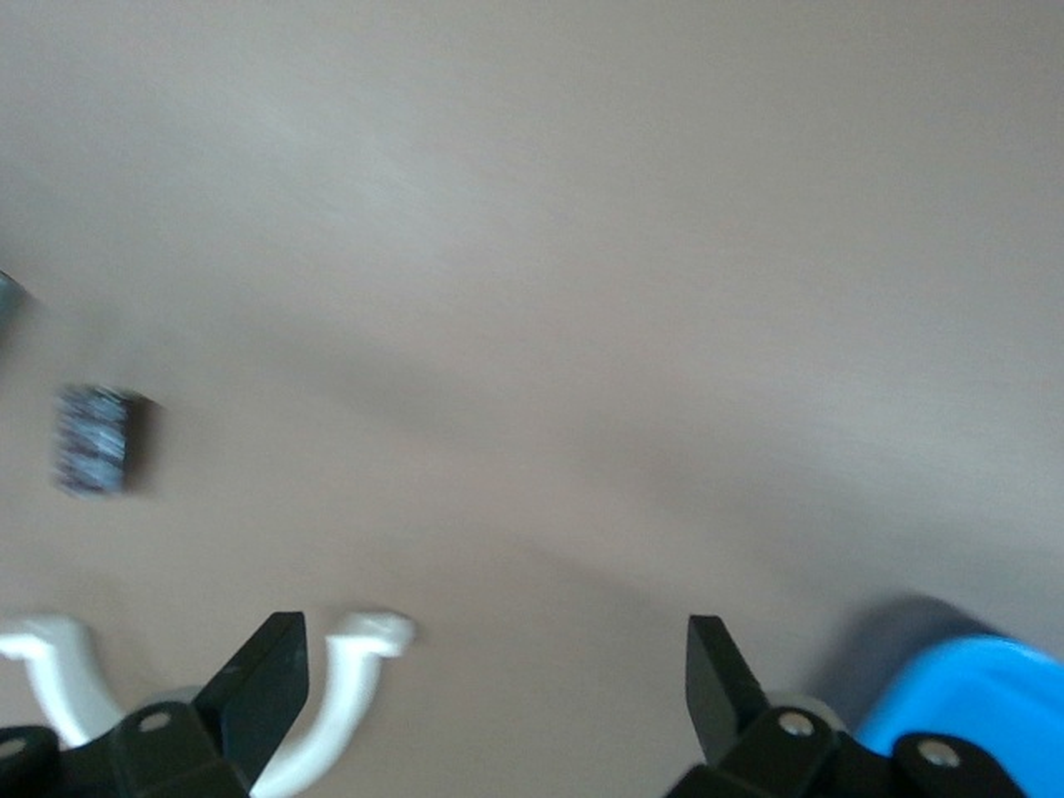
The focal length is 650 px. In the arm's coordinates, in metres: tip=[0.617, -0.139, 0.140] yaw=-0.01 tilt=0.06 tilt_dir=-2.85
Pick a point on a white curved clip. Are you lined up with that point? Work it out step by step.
White curved clip: pixel (54, 644)
Spot straight below the gripper: (532, 503)
Error right in the picture: about -0.238 m
Error up in the picture: about -0.068 m
Picture right, in the arm's axes = (cos(yaw), sin(yaw)) = (cos(-0.01), sin(-0.01)) = (1.000, -0.010)
Picture up, in the arm's axes = (-sin(yaw), cos(yaw)) = (0.010, 1.000)
Move = error right * picture right + error up * picture up = -0.238 * (1.000, -0.010) + (-0.068) * (0.010, 1.000) = (-0.239, -0.066) m
New position = tip + move = (0.617, -0.139) + (-0.239, -0.066) = (0.378, -0.205) m
Length of the move = sqrt((-0.239)^2 + (-0.066)^2) = 0.248 m
Lined up (within 0.02 m)? 0.248 >= 0.02, so no
